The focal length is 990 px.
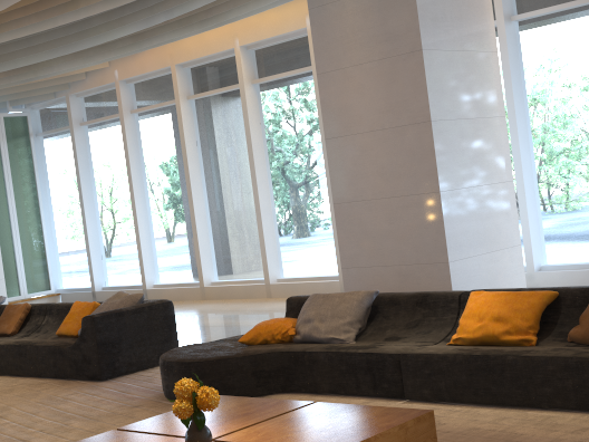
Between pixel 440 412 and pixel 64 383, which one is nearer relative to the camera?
pixel 440 412

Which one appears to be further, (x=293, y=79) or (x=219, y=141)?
(x=219, y=141)

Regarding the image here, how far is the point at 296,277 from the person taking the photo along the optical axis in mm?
13634

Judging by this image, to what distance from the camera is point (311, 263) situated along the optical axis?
13430 millimetres

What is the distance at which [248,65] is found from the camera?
13708 mm

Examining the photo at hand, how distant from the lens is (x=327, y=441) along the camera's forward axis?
4630 mm

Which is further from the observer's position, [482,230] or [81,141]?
[81,141]

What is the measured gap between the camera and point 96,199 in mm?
16605

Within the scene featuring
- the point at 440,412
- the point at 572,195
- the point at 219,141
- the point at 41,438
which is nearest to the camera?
the point at 440,412

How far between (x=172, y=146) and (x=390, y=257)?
6780mm

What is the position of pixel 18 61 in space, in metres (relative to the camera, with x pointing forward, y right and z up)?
(12.99, -3.62, 2.09)

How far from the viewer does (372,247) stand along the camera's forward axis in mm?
9249

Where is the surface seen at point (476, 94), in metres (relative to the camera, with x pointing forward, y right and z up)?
(9.21, 1.70, 1.18)

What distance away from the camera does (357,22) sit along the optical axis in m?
9.08

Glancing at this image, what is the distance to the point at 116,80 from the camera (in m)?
15.5

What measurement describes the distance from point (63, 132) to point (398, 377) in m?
12.0

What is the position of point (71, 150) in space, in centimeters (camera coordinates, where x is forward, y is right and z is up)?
(1693, -380, 121)

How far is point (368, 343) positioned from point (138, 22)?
19.9ft

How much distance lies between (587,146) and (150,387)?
5.46m

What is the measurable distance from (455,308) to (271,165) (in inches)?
287

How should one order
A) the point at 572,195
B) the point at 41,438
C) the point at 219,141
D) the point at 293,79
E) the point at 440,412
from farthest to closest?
the point at 219,141, the point at 293,79, the point at 572,195, the point at 41,438, the point at 440,412

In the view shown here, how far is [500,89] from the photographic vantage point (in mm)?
9520

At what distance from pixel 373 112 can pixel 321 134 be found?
371 centimetres
